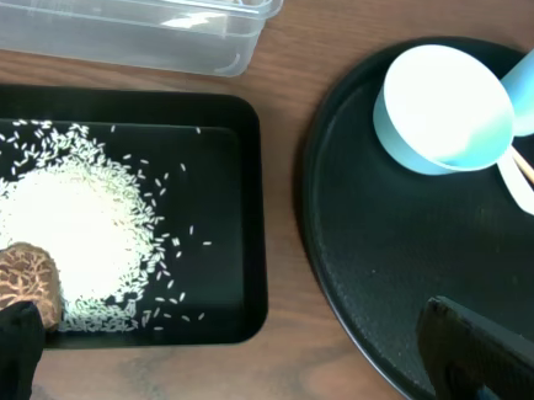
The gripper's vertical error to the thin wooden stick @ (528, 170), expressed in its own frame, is 3.3 inches down.
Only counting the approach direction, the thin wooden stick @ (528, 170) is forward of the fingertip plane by 10.6 inches.
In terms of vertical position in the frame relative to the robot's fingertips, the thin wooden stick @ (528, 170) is further up.
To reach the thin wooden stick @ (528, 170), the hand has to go right.
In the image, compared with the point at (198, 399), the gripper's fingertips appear higher.
